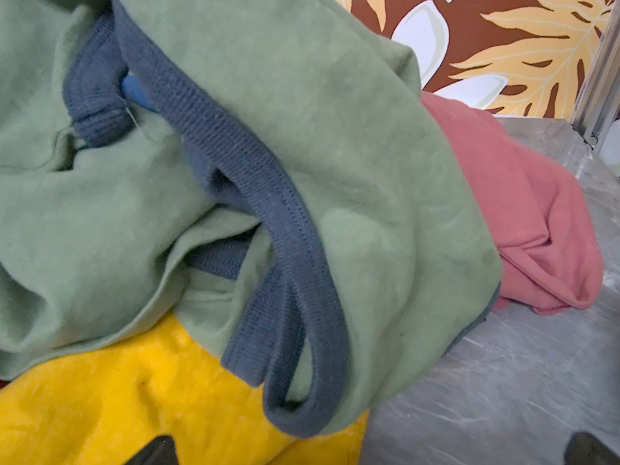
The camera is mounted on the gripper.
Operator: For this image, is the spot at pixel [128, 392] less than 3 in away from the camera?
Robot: No.
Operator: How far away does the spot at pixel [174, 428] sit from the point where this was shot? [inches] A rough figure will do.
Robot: 6 in.
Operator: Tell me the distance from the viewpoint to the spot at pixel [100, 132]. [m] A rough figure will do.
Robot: 0.15 m.
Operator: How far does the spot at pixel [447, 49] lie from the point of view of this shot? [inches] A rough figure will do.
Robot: 17 in.
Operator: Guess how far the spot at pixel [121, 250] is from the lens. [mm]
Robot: 138 mm.
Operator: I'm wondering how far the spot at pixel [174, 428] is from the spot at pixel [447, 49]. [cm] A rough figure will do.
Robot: 43 cm.
